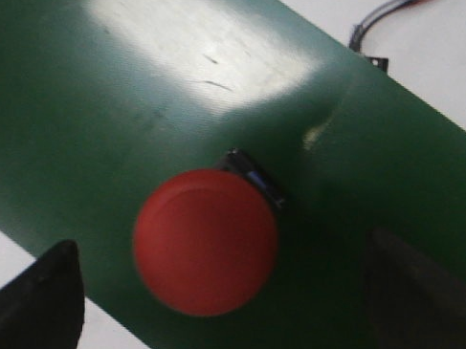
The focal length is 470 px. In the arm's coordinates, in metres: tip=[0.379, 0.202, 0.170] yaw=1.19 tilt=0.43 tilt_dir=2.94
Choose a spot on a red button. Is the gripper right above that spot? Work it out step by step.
Red button: at (206, 231)
Where the gripper would land: (226, 269)
Error right in the image ≈ -0.005 m
Error up in the image ≈ 0.010 m
Image right, in the arm's axes = (cos(yaw), sin(yaw)) = (cos(1.19), sin(1.19)) = (0.372, 0.928)
Image up, in the arm's axes = (-sin(yaw), cos(yaw)) = (-0.928, 0.372)
Move = error right × image right + error up × image up = -0.005 × (0.372, 0.928) + 0.010 × (-0.928, 0.372) = (-0.011, -0.001) m
Target = tip + move = (0.379, 0.202) + (-0.011, -0.001) = (0.368, 0.201) m
Distance to move = √((-0.011)² + (-0.001)²) = 0.011 m
Lined up (within 0.02 m)? 0.011 < 0.02, so yes
